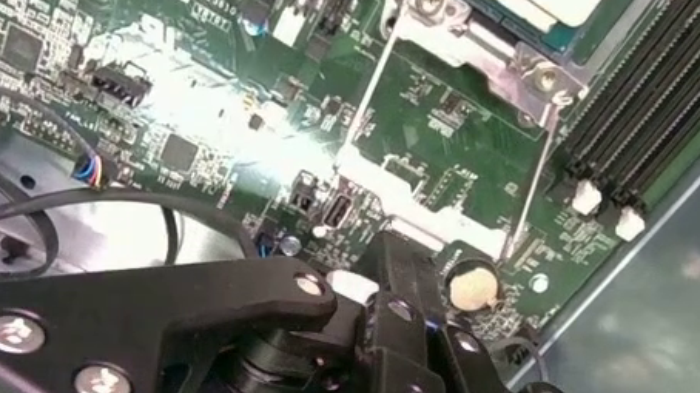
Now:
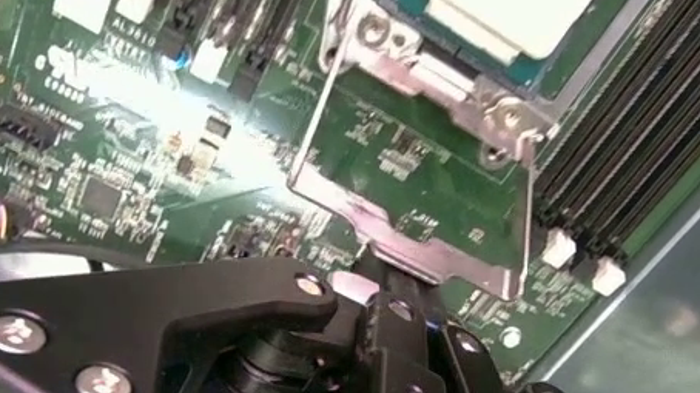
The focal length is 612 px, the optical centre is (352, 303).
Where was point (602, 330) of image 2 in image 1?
[621, 277]
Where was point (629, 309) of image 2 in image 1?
[647, 255]
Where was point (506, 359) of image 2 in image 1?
[535, 304]
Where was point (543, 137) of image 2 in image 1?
[573, 99]
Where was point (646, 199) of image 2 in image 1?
[664, 155]
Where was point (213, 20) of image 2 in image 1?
out of view
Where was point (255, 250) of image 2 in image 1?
[315, 199]
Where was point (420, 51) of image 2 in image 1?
[468, 20]
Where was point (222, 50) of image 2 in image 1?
[300, 16]
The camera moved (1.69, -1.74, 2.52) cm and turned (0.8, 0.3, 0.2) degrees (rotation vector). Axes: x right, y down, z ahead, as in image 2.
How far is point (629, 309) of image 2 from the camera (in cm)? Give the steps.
Same point in image 1: (647, 255)
Lens distortion: small
Without the rotation = (647, 255) rotated by (-0.8, -0.3, -0.2) degrees = (643, 263)
Shift in y = 263 - 309 = -46 px
Pixels from centre = 263 - 303 = -40 px
Depth = (focal length × move down - pixels from centre × move ahead) / shift = (612 × (-1.74) - (-40) × 2.52) / (-46) = (-1064.88 - (-100.8)) / (-46) = -964.08 / (-46) = 21.0 cm
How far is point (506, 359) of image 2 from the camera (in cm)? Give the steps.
Same point in image 1: (535, 304)
Lens distortion: small
Without the rotation = (535, 304) rotated by (-0.8, -0.3, -0.2) degrees = (532, 312)
Shift in y = 312 - 359 = -47 px
Pixels from centre = 312 - 303 = 9 px
Depth = (focal length × move down - pixels from centre × move ahead) / shift = (612 × (-1.74) - 9 × 2.52) / (-47) = (-1064.88 - 22.68) / (-47) = -1087.56 / (-47) = 23.1 cm
